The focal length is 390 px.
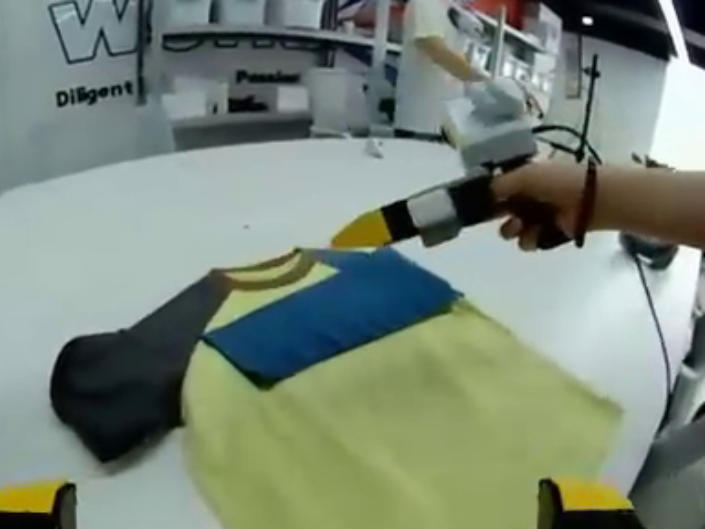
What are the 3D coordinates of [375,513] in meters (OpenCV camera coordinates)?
(0.020, 0.161, 0.216)

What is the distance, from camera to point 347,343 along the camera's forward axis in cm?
36.1

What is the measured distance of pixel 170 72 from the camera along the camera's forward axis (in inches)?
86.83

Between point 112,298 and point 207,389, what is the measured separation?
0.645 feet

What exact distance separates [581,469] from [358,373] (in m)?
0.224

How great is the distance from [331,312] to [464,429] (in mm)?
182

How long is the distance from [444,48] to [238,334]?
1471 millimetres

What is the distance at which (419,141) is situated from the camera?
1521mm

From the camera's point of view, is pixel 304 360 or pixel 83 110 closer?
pixel 304 360

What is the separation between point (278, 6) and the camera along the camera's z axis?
189.2cm

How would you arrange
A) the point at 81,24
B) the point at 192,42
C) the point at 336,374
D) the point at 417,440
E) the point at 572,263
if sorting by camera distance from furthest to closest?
the point at 192,42, the point at 81,24, the point at 572,263, the point at 336,374, the point at 417,440

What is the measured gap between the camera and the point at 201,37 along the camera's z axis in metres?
2.211

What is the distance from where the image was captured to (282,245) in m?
0.533

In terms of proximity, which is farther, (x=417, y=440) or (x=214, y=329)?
(x=214, y=329)

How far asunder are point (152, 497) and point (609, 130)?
5.045 metres

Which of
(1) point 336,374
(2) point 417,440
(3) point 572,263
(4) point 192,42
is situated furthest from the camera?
(4) point 192,42

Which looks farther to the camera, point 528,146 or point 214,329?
point 214,329

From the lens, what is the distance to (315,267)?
48.3 cm

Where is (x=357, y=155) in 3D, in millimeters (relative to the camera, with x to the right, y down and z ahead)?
(18, -319, 1108)

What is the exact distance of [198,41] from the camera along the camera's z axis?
2.229m

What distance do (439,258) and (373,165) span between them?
1.757 feet

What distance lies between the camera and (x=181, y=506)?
0.196 meters

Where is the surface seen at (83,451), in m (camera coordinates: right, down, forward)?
(-0.199, 0.135, 0.211)
